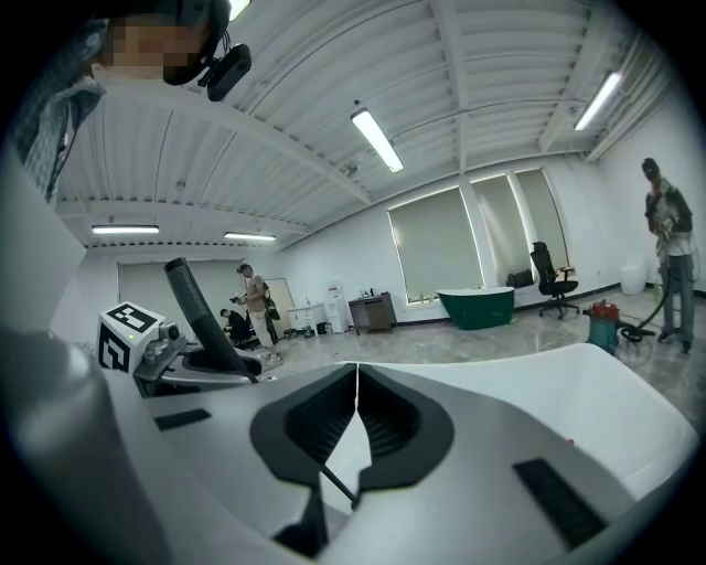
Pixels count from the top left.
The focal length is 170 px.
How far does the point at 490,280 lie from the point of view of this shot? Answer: 266 centimetres.
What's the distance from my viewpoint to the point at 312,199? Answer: 315 centimetres.
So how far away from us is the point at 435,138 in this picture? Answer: 191 centimetres.
